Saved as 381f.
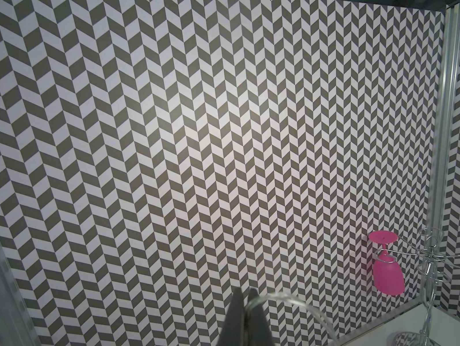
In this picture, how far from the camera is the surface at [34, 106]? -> From the viewpoint of this photo, the surface at [34, 106] is 0.340 m away.
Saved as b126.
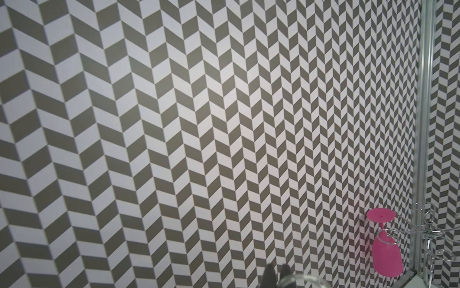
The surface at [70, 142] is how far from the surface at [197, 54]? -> The 3D distance between the surface at [197, 54] and the surface at [70, 142] comes to 0.200 m.
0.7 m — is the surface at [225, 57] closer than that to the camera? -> yep
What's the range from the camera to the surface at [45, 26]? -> The distance from the camera to the surface at [45, 26] is 0.279 m.
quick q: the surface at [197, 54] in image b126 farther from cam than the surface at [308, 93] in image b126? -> nope
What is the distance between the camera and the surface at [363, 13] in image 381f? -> The distance between the camera and the surface at [363, 13] in image 381f comes out to 0.492 m.
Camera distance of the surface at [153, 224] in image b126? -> The camera is separated from the surface at [153, 224] in image b126 by 0.332 m.
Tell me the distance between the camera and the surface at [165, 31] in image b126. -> In camera coordinates, the surface at [165, 31] in image b126 has a depth of 0.320 m.
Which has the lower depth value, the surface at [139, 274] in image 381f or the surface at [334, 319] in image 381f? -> Of the surface at [139, 274] in image 381f and the surface at [334, 319] in image 381f, nearest the camera position is the surface at [139, 274] in image 381f.
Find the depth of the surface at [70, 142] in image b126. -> The distance between the lens and the surface at [70, 142] in image b126 is 0.295 m.
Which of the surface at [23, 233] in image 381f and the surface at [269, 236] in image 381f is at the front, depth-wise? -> Looking at the surface at [23, 233] in image 381f and the surface at [269, 236] in image 381f, what sits nearer the lens is the surface at [23, 233] in image 381f.
